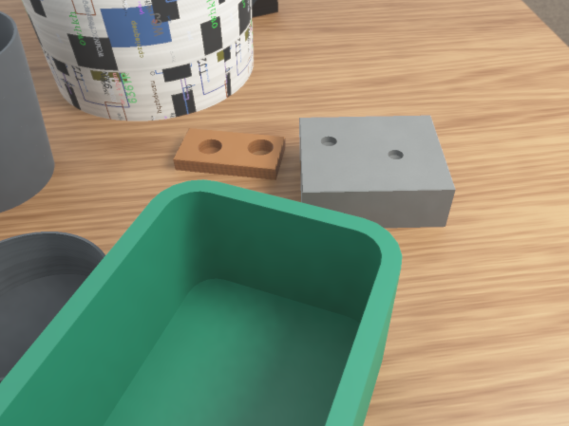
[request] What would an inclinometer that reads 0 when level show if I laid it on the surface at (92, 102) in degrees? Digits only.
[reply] 88
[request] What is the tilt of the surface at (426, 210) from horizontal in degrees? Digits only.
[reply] 90
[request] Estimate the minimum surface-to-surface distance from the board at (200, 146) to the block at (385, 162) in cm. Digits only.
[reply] 1.0
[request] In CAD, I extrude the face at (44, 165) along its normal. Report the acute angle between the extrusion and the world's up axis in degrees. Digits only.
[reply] 83
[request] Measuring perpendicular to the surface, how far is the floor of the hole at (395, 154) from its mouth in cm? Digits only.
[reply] 0.4
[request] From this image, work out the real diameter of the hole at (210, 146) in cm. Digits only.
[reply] 1.5
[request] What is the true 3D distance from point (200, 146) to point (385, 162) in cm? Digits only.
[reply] 12.2
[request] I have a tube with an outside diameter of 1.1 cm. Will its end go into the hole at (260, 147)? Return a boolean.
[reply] True
